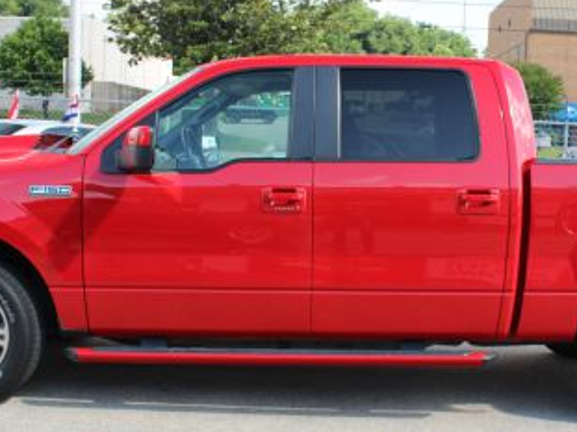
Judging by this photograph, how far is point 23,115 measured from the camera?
103ft

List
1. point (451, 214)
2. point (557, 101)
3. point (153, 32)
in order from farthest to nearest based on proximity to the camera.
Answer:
point (557, 101) > point (153, 32) > point (451, 214)

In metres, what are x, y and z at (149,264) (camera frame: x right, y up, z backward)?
(-0.73, -0.25, -5.45)

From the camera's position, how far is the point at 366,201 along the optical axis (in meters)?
5.29

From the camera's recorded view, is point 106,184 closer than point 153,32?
Yes

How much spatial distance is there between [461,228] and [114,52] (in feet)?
189

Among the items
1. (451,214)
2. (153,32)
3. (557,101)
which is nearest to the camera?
(451,214)

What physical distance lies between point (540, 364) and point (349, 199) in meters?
2.44

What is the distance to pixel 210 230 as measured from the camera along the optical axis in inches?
212

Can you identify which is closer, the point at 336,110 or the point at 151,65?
the point at 336,110

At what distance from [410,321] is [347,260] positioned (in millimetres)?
476

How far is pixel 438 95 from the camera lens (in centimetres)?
548

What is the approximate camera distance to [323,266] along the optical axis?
17.6ft

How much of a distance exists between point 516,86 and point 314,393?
2138 mm

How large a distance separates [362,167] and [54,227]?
5.42 ft

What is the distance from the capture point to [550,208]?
17.2 feet

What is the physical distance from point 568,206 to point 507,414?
1262mm

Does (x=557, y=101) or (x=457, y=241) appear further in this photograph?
(x=557, y=101)

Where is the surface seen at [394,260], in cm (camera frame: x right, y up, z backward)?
(56, -23, -532)

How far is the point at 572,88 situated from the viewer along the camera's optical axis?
72.0m

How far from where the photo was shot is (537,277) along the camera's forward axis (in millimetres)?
5320

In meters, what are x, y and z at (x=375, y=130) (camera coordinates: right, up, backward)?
(0.47, 0.46, -5.46)

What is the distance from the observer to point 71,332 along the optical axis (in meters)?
5.68
